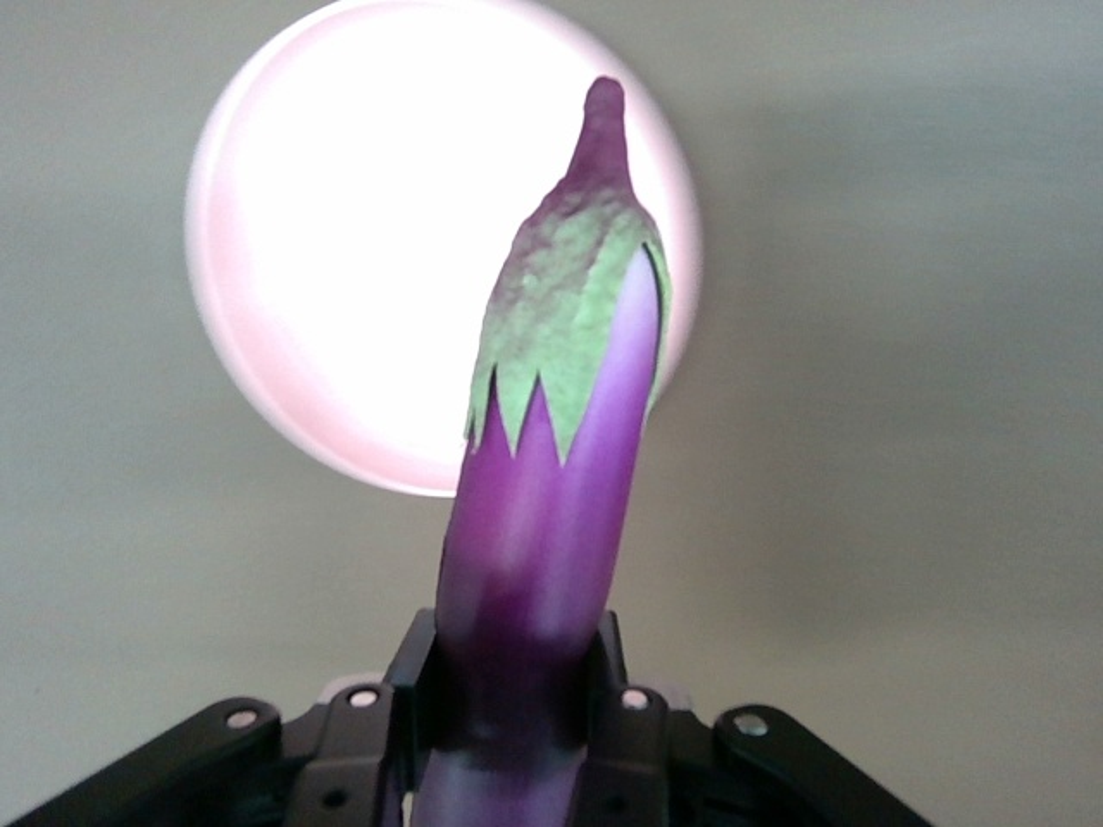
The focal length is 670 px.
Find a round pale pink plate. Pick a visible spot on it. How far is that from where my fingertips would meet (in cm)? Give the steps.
Where the fingertips would meet: at (515, 673), depth ≈ 16.4 cm
Round pale pink plate: at (376, 155), depth ≈ 26.3 cm
Forward = object depth - fingertip depth = 26.3 - 16.4 = 9.9 cm
Right of the fingertips ≈ -6.1 cm
Down from the fingertips ≈ -16.7 cm
Straight-line distance = sqrt(forward^2 + right^2 + down^2) = sqrt(9.9^2 + (-6.1)^2 + (-16.7)^2) = 20.3 cm
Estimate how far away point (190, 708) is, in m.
0.399
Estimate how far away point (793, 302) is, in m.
0.281
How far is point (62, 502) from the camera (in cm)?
35.3
